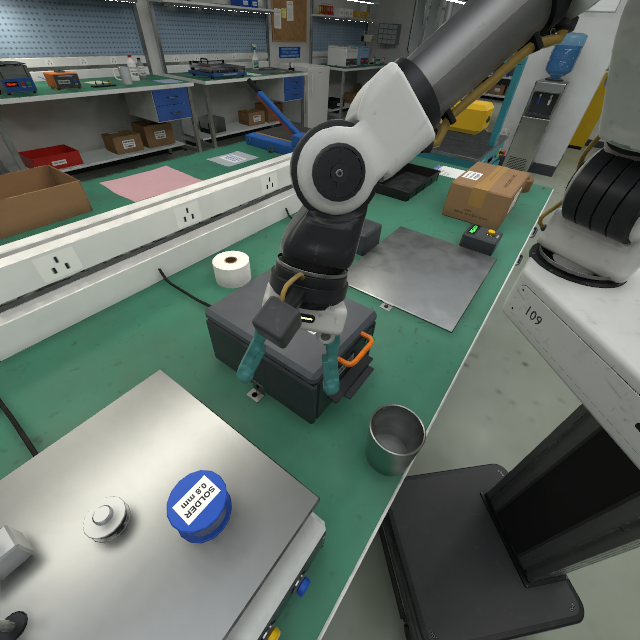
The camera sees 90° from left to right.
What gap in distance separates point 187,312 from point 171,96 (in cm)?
360.3

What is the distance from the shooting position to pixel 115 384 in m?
0.585

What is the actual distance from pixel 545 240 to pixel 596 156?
12.9 centimetres

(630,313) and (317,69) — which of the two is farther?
(317,69)

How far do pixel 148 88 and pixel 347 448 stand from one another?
3.879 meters

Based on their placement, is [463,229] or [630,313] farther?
[463,229]

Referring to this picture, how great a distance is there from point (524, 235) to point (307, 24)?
602.4 centimetres

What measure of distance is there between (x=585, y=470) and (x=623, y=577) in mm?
832

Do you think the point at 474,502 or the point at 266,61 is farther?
the point at 266,61

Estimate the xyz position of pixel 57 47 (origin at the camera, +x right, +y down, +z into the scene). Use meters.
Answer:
(-2.420, -2.512, 2.966)

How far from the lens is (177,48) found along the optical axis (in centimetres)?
376.2

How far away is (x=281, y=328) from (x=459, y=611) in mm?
1022

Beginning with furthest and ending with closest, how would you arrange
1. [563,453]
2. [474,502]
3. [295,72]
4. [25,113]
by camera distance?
[295,72]
[25,113]
[474,502]
[563,453]

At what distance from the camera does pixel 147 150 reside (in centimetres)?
359.1

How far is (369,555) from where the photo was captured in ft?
3.583

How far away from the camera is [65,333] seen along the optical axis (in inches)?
26.44

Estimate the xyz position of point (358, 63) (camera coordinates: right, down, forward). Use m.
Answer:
(0.662, -4.410, 5.532)

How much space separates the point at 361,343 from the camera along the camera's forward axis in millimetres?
561

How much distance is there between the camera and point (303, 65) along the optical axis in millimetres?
4937

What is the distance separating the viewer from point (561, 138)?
3.931 meters

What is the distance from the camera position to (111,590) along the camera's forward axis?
1.003 ft

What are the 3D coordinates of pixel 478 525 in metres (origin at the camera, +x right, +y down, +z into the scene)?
(0.470, 0.610, 0.954)

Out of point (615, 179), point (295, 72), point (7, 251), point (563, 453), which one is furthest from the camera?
point (295, 72)
